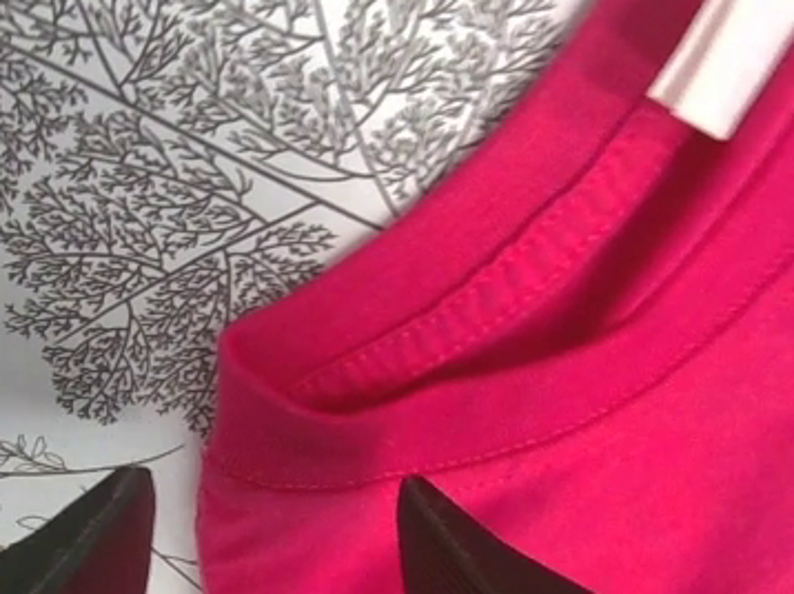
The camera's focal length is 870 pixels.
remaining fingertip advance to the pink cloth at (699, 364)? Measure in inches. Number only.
1.0

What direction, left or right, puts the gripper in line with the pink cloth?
right

